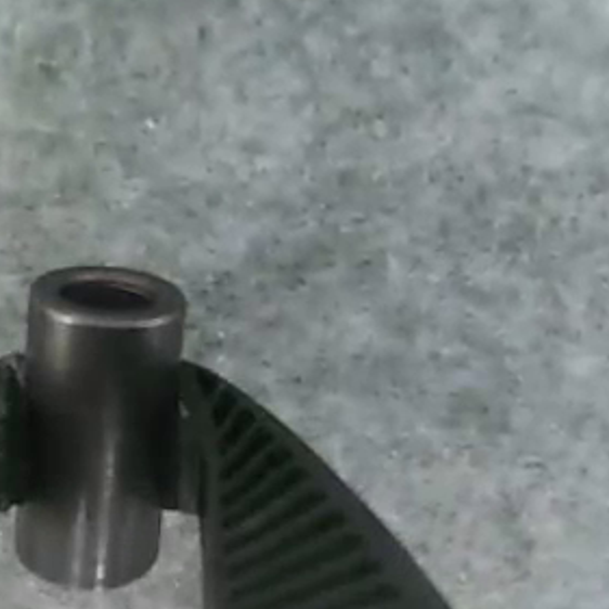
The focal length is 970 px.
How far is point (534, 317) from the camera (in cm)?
13.2
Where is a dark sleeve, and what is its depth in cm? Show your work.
Position in the image: (100, 451)
Edges: (93, 588), (105, 268)
Span in pixels = √((105 − 93)² + (588 − 268)²) = 320 px
Physical span ≈ 3.8 cm
Depth = focal length × physical span / span in pixels = 970 × 3.8 / 320 = 11.5 cm
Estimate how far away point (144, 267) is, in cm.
13.3
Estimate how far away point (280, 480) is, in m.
0.102
